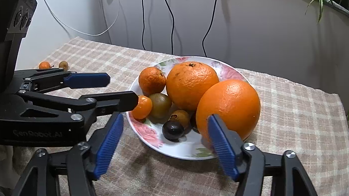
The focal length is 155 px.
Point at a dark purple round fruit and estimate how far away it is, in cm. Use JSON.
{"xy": [172, 130], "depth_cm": 15.8}
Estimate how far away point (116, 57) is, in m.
0.338
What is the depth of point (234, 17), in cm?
38.3
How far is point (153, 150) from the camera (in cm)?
17.3
